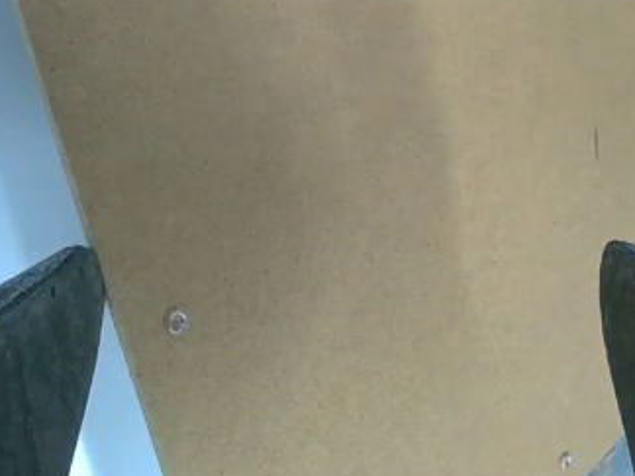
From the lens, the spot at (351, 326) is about 8 inches away.
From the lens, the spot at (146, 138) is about 7 inches away.
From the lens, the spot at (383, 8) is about 8 inches away.
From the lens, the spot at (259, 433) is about 8 inches away.
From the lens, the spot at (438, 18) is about 8 inches away.
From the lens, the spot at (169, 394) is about 7 inches away.
